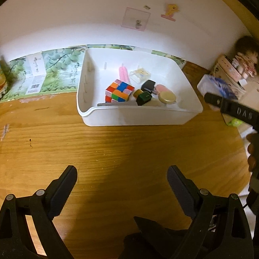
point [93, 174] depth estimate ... 23.4 centimetres
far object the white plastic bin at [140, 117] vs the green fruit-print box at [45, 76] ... The green fruit-print box
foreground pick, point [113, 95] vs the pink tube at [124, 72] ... Point [113, 95]
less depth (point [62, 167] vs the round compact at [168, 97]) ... Point [62, 167]
